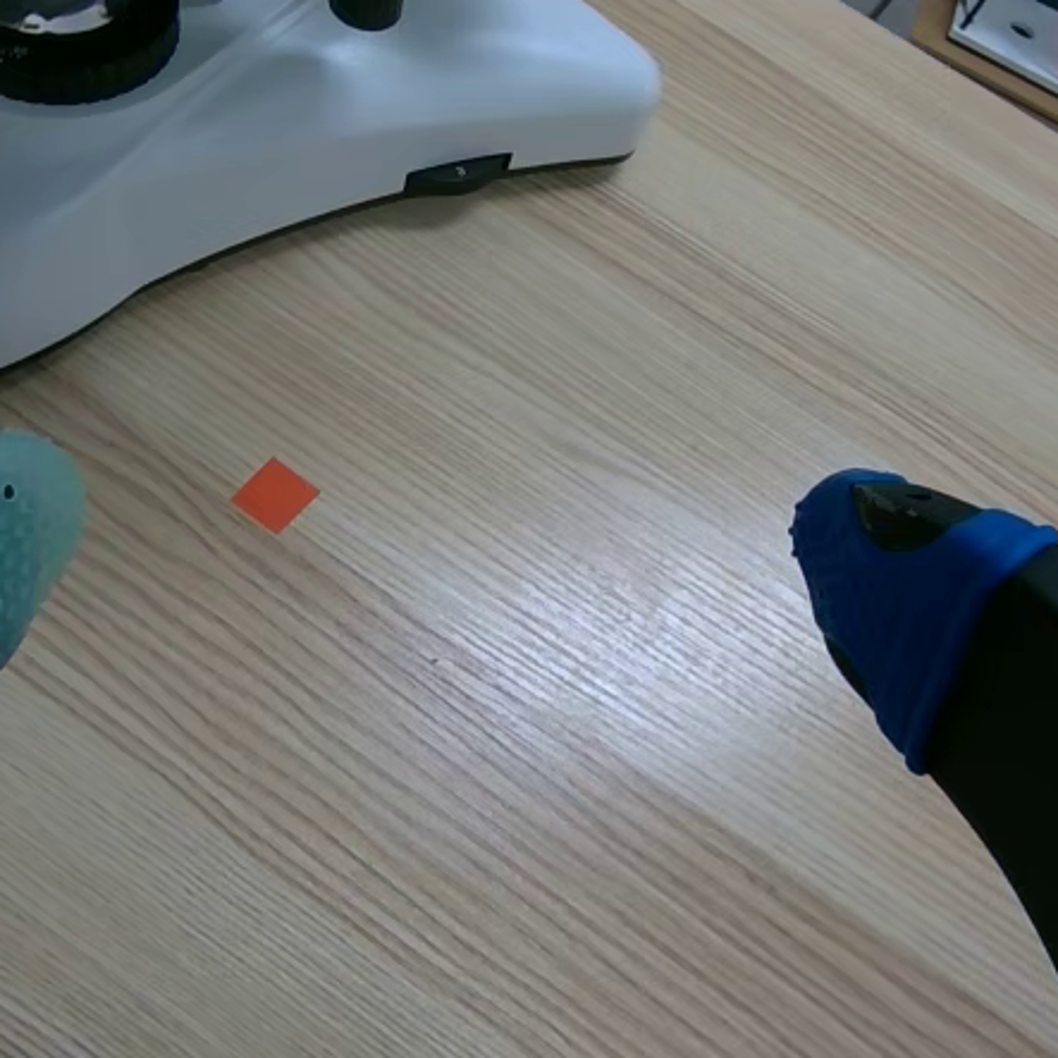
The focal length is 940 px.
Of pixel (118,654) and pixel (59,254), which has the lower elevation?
Pixel (118,654).
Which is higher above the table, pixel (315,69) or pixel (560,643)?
Pixel (315,69).
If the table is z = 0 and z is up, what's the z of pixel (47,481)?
165mm.
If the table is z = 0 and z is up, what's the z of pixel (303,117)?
55mm.
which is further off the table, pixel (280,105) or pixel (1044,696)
Pixel (1044,696).
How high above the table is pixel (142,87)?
74mm.
